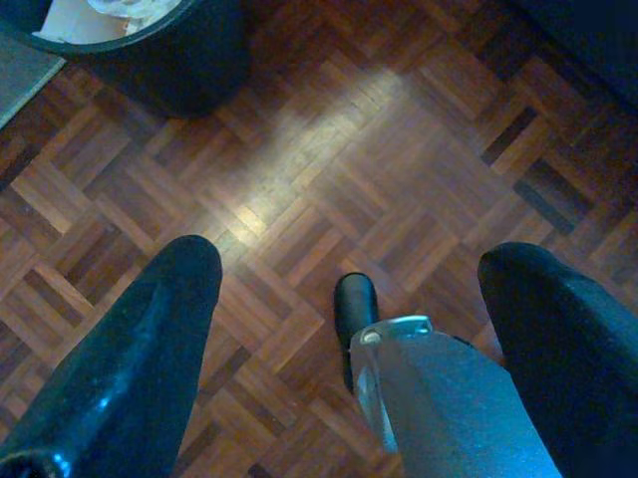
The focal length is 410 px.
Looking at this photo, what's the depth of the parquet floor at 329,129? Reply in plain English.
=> Seen from the camera, the parquet floor at 329,129 lies at a depth of 66.1 centimeters.
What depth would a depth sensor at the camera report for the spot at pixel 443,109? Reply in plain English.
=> The spot at pixel 443,109 is at a depth of 65.7 centimeters.
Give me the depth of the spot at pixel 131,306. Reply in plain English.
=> Looking through the camera, the spot at pixel 131,306 is about 6.6 centimeters away.
